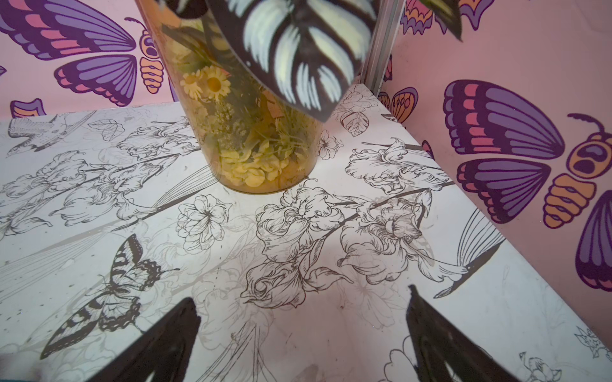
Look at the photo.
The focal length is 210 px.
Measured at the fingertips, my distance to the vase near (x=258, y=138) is 5.8 inches.
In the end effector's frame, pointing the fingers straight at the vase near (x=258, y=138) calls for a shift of 1.6 inches to the left and 1.4 inches up.
